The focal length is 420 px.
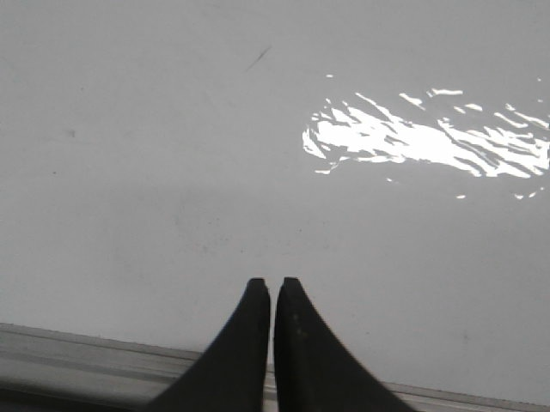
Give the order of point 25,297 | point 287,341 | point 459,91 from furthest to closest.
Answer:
point 459,91, point 25,297, point 287,341

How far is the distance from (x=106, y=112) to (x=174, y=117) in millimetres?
31

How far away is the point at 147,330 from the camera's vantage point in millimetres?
169

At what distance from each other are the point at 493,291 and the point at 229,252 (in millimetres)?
108

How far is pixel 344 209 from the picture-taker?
18.2cm

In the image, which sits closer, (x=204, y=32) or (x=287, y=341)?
(x=287, y=341)

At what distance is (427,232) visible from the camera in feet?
0.586

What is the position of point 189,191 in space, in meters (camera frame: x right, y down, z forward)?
(-0.037, 0.001, 0.184)

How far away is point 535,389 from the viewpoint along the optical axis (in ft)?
0.532

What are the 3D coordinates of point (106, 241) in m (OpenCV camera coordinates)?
(-0.071, 0.022, 0.178)

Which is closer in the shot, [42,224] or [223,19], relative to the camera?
[42,224]

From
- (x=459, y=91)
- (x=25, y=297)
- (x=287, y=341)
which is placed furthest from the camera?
(x=459, y=91)

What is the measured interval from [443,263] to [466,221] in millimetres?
20

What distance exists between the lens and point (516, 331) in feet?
0.551

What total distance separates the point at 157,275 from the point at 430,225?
0.115 m

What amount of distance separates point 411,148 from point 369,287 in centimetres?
6.4

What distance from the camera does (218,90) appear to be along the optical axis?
196mm

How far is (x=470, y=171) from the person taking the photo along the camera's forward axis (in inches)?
7.31

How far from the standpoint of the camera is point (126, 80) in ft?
0.646

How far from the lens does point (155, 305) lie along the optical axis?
17.1cm

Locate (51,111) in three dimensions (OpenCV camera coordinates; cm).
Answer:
(-10.1, -3.5, 19.3)

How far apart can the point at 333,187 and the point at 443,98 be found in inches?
2.61
